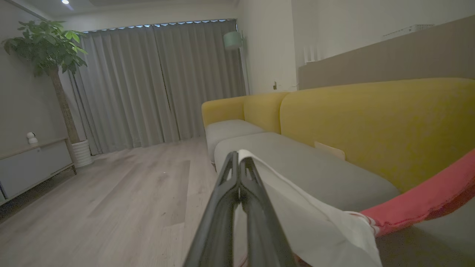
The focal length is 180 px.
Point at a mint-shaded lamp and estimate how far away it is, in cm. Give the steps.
Position in the image: (232, 40)
Endpoints: (223, 42), (242, 38)
Apparent size = √((242 − 223)² + (42 − 38)²) = 19 px
True size ≈ 31.2 cm
Distance from the camera = focal length × true size / apparent size = 180 × 31.2 / 19 = 295.6 cm
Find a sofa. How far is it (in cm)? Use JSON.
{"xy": [371, 122], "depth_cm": 73.3}
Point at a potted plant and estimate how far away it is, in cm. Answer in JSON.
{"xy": [48, 48], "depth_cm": 210.4}
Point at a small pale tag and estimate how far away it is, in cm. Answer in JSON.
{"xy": [329, 150], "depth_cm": 100.2}
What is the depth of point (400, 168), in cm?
63.9
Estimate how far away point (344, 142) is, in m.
0.892
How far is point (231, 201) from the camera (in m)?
0.077
